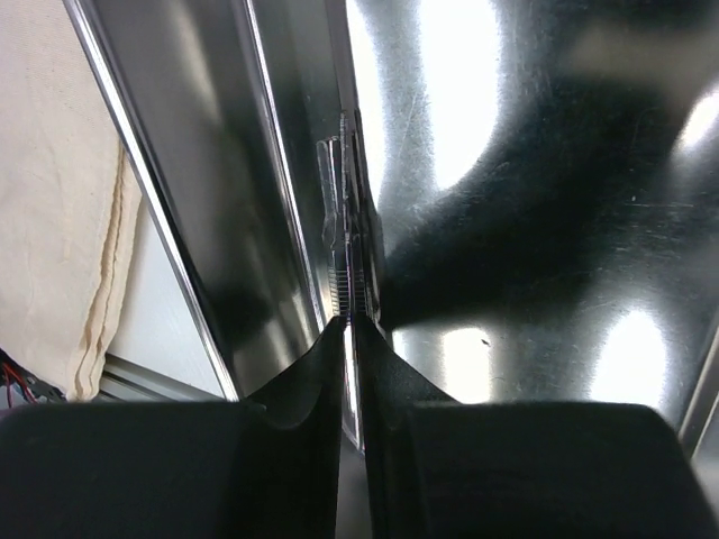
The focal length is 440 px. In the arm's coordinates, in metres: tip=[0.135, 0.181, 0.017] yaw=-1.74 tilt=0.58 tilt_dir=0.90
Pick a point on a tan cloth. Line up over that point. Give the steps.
Tan cloth: pixel (69, 188)
Where the gripper would land: (355, 322)
Gap right in the image ≈ -0.151 m
Gap up in the image ≈ 0.019 m
Image right, in the arm's axes = (cos(yaw), sin(yaw)) = (cos(-1.74), sin(-1.74)) = (-0.168, -0.986)
Image up, in the arm's axes = (-sin(yaw), cos(yaw)) = (0.986, -0.168)
Move = gap right × image right + gap up × image up = -0.151 × (-0.168, -0.986) + 0.019 × (0.986, -0.168) = (0.044, 0.146) m
Goal = tip + move = (0.135, 0.181) + (0.044, 0.146) = (0.179, 0.327) m
Distance to move = √(0.044² + 0.146²) = 0.152 m
Lined up already (within 0.02 m)? 0.152 ≥ 0.02, so no
